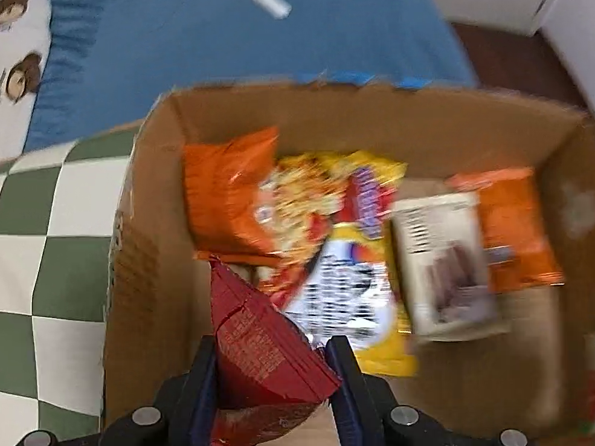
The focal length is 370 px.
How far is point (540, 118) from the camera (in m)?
0.223
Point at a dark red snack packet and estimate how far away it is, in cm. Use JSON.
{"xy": [273, 379], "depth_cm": 9.3}
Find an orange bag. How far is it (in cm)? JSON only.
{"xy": [508, 207], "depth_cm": 26.2}
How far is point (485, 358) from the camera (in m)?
0.242
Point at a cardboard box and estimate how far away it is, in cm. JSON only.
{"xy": [525, 379], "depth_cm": 23.3}
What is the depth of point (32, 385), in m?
0.253
